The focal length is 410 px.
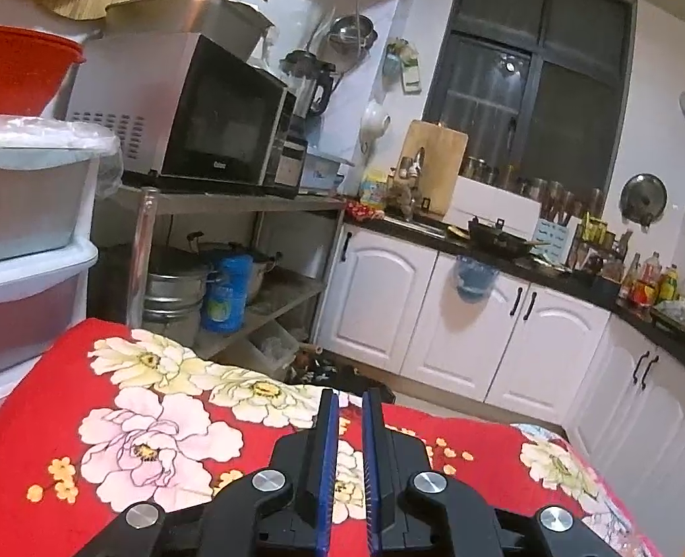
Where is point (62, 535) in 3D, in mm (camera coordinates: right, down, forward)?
(-221, 195, 213)

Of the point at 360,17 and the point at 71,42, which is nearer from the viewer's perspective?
the point at 71,42

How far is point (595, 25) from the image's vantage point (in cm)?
181.4

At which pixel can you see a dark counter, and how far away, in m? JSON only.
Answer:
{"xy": [548, 274], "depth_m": 1.592}

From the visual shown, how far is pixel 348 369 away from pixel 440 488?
178.4cm

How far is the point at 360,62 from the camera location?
5.960 ft

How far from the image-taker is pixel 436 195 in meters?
2.11

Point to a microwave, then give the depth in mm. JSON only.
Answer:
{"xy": [212, 115], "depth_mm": 699}

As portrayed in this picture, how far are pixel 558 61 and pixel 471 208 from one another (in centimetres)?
113.0

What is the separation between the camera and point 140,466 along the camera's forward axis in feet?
1.03

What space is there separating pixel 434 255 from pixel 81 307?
1.35 metres

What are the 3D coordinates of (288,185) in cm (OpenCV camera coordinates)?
(-15.4, -26.7, 113.6)

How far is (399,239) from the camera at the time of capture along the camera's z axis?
5.509 ft

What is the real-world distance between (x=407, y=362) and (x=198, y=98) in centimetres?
143.7

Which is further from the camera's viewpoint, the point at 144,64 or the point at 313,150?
the point at 313,150

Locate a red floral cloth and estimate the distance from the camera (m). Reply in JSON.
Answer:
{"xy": [22, 479], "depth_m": 0.239}

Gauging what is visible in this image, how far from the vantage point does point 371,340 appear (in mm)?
1796

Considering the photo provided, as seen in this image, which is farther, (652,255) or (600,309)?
(652,255)

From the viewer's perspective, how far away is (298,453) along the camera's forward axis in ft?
0.29

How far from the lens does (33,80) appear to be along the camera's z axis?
366 millimetres
